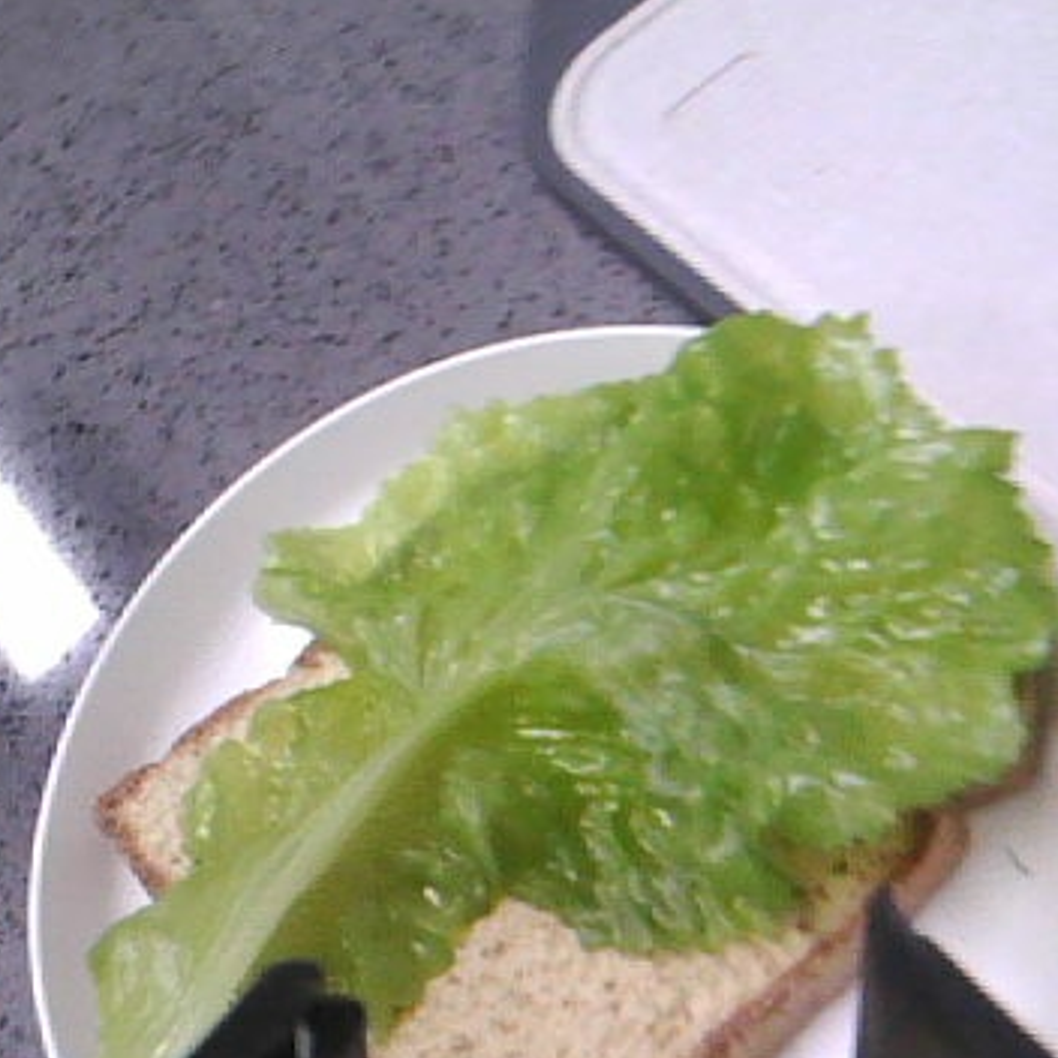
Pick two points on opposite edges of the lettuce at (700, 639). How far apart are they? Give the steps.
Actual span ≈ 14.0 cm
Endpoints: (190, 814), (1032, 526)
Apparent span = √((1032 − 190)² + (814 − 526)²) = 890 px
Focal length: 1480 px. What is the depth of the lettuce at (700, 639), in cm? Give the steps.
Distance = focal length × actual span ÷ apparent span = 1480 × 14.0 ÷ 890 = 23.3 cm
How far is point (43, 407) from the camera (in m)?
0.339
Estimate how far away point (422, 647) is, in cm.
24.0
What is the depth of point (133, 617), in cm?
28.0
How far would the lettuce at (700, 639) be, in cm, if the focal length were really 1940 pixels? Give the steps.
Distance = focal length × actual span ÷ apparent span = 1940 × 14.0 ÷ 890 = 30.5 cm
